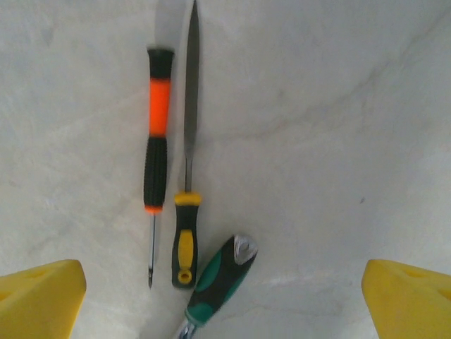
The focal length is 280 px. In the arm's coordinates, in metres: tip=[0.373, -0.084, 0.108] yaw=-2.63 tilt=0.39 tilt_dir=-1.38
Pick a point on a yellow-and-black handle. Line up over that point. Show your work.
Yellow-and-black handle: at (188, 201)
Going straight down, the gripper lands at: (205, 214)
Offset right in the picture ≈ -0.011 m
Offset up in the picture ≈ 0.011 m
Picture right, in the arm's axes = (cos(yaw), sin(yaw)) = (cos(-2.63), sin(-2.63)) = (-0.872, -0.490)
Picture up, in the arm's axes = (-sin(yaw), cos(yaw)) = (0.490, -0.872)
Move = offset right · picture right + offset up · picture up = -0.011 · (-0.872, -0.490) + 0.011 · (0.490, -0.872) = (0.015, -0.004) m
New position = tip + move = (0.373, -0.084) + (0.015, -0.004) = (0.388, -0.088) m
Length of the move = √(0.015² + (-0.004)²) = 0.016 m
Already lined up (within 0.02 m)? 0.016 < 0.02, so yes
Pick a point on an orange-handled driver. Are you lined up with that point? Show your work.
Orange-handled driver: at (160, 56)
Going straight down, the gripper lands at: (205, 214)
Offset right in the picture ≈ -0.025 m
Offset up in the picture ≈ 0.092 m
Picture right, in the arm's axes = (cos(yaw), sin(yaw)) = (cos(-2.63), sin(-2.63)) = (-0.872, -0.490)
Picture up, in the arm's axes = (-sin(yaw), cos(yaw)) = (0.490, -0.872)
Move = offset right · picture right + offset up · picture up = -0.025 · (-0.872, -0.490) + 0.092 · (0.490, -0.872) = (0.067, -0.068) m
New position = tip + move = (0.373, -0.084) + (0.067, -0.068) = (0.440, -0.152) m
Length of the move = √(0.067² + (-0.068)²) = 0.095 m
Lined up (within 0.02 m)? 0.095 ≥ 0.02, so no
